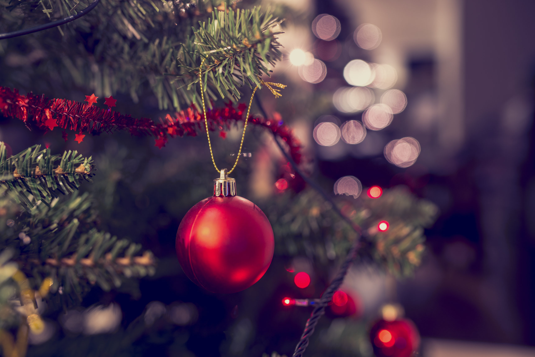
The distance between the lens and the red christmas ornament at pixel 225,240 is 223 mm.
In this photo, of point 226,61 and point 192,22, the one closer to the camera is point 226,61.
The range from the camera to point 219,231 is 224 mm.
A straight line from the red christmas ornament at pixel 225,240 to point 219,231 would be 6 mm long.
